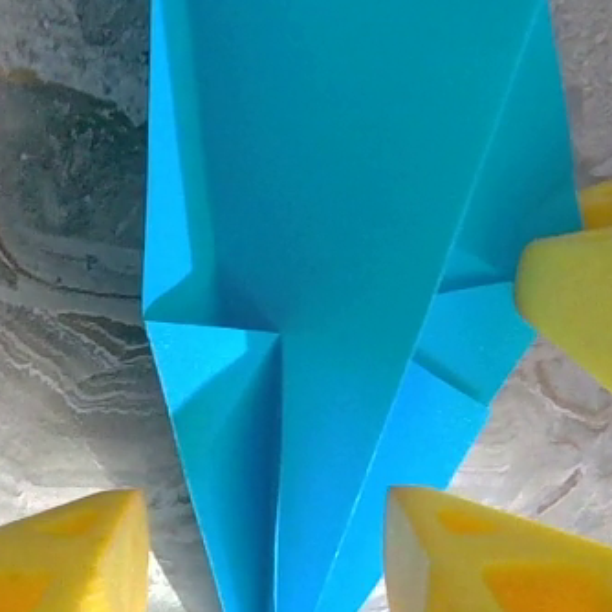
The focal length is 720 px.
1. Robot self-check: advance 30mm in gripper direction; still short of the paper plane at pixel column 360, row 142?
Yes
2. To get the tool pointing straight at the paper plane at pixel column 360, row 142, which way do I go and by how much?
Right: 15mm and up: 38mm
